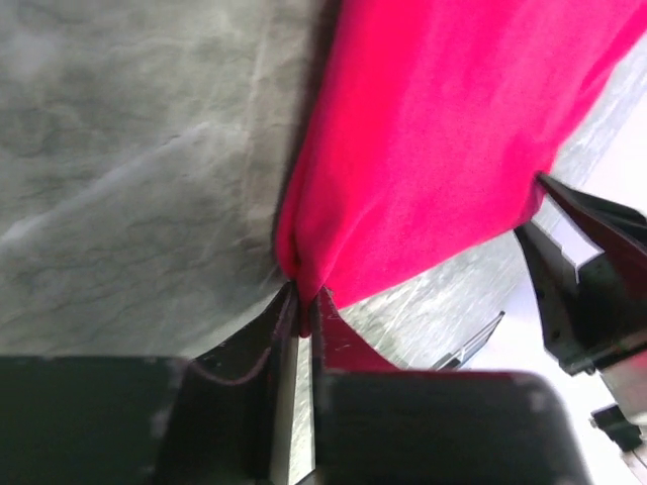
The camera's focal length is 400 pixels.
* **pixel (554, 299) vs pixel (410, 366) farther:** Pixel (410, 366)
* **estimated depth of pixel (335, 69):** 4.3 in
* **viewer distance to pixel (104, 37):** 2.8 in
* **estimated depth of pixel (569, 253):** 25.0 in
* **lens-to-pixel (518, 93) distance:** 7.5 in
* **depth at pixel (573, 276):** 10.8 in
